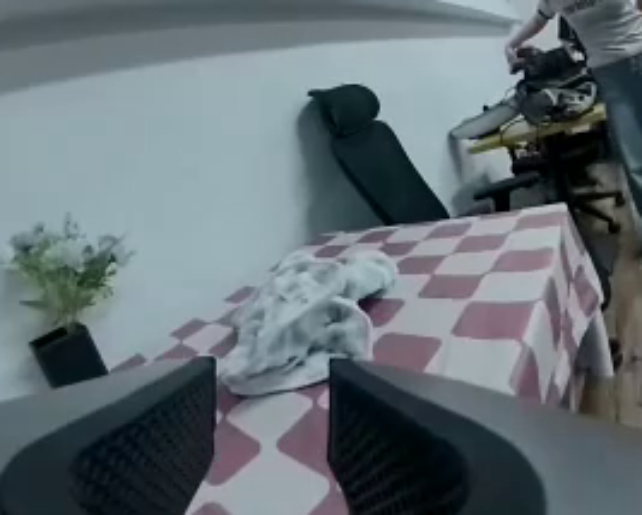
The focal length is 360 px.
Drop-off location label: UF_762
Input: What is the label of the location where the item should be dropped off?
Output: The drop-off location label is UF_762.
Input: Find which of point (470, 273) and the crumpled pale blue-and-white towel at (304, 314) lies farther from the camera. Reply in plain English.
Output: Comparing how far point (470, 273) and the crumpled pale blue-and-white towel at (304, 314) are from the camera, the farther is point (470, 273).
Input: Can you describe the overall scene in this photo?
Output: Two dark gripper fingers reach over a surface covered with a checkered cloth, where a crumpled piece of fabric lies. A plant in a dark pot and a black chair stand out against a pale wall. In the background, a person stands by a cluttered yellowish table.
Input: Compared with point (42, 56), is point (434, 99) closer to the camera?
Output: No.
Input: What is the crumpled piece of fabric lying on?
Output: It is lying on the table covered with the checkered cloth.
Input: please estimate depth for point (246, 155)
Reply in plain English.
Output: From where the picture was taken, point (246, 155) is about 91.0 cm away.
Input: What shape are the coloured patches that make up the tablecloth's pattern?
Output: They are roughly square, forming a checkered pattern.
